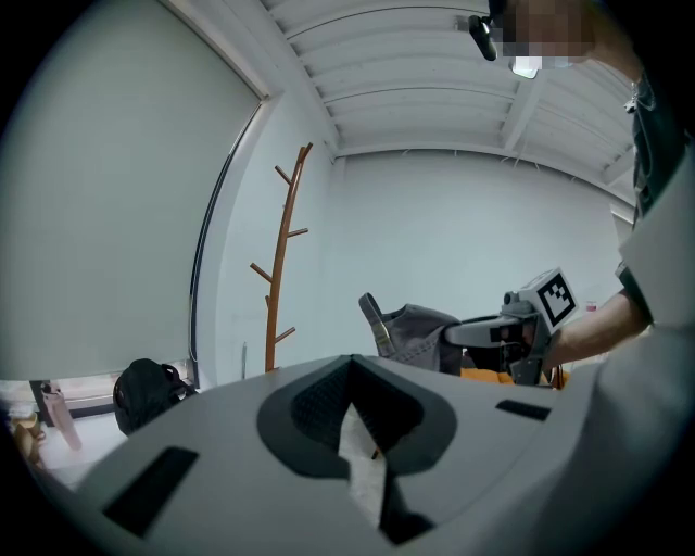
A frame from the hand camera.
The coat rack at (279, 261) and the cap at (418, 331): distance (cm)?
Looks like 46.4 centimetres.
Pixel (326, 315) and pixel (346, 341): distance (cm)?
Looks like 30.2 centimetres.
Pixel (210, 215) and pixel (248, 207): distance (cm)?
Looks like 23.8 centimetres.
Pixel (339, 223) and pixel (464, 173): distance (cm)?
Looks like 132.0 centimetres.
